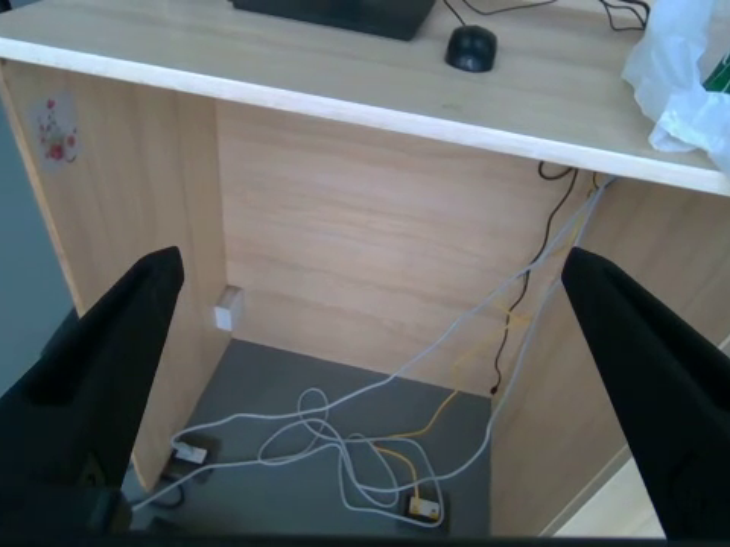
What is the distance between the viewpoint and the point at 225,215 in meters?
1.047

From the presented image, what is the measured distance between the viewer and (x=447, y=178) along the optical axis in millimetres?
915

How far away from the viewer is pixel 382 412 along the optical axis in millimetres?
1211

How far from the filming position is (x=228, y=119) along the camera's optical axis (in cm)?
90.3

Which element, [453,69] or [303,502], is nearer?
[453,69]

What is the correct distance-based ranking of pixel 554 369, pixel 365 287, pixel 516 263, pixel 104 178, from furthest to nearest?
pixel 365 287
pixel 516 263
pixel 554 369
pixel 104 178

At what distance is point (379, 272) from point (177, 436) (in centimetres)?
59.1

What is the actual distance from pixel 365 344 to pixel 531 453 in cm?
46.4

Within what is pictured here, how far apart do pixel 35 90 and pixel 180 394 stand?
2.413 feet

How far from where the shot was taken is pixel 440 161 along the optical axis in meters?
0.895

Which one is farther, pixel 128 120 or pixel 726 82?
pixel 128 120

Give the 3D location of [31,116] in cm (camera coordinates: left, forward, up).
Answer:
(34.2, 49.3, 16.1)

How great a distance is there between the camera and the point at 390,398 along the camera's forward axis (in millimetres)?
1239

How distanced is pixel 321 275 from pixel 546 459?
57.5 centimetres

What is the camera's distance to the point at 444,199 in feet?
3.097

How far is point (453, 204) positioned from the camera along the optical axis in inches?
37.33

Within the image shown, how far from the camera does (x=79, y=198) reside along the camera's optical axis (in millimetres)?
596

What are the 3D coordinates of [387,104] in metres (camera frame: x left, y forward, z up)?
(-0.018, 0.405, 0.136)

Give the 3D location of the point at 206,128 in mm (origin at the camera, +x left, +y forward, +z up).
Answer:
(282, 875, 258)

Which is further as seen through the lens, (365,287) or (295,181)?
(365,287)

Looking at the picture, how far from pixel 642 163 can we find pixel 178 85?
0.375 m

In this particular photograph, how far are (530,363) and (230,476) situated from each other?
682 mm

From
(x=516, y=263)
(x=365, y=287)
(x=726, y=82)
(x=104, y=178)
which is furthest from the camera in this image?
(x=365, y=287)
